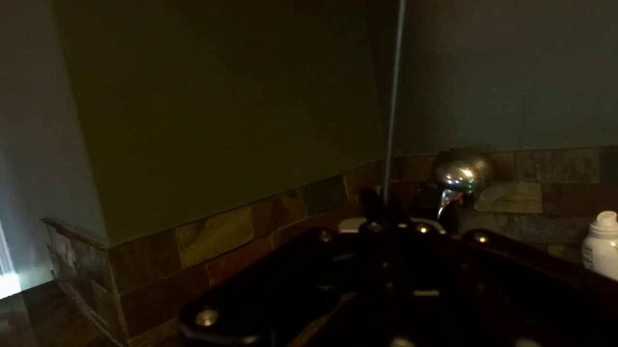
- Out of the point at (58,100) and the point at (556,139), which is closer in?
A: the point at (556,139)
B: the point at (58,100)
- B: the point at (58,100)
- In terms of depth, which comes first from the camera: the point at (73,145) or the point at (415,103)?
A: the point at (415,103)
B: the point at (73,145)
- B: the point at (73,145)
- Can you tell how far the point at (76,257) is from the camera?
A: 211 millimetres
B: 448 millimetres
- B: 448 millimetres
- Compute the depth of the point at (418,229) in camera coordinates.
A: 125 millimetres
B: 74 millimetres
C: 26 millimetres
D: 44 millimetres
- A: 125 millimetres
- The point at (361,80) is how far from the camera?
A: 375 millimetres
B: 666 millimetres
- B: 666 millimetres
